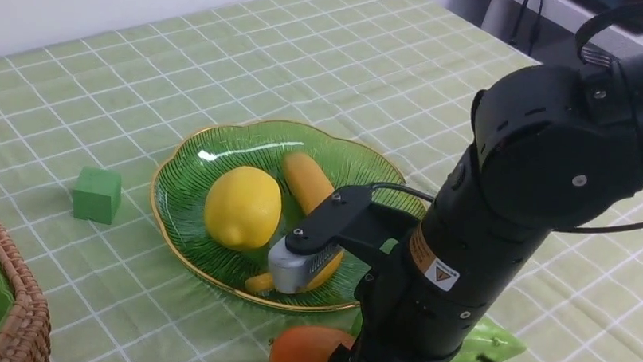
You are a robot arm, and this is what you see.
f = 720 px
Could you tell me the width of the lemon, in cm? 6.5 centimeters
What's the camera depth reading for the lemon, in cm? 59.3 centimeters
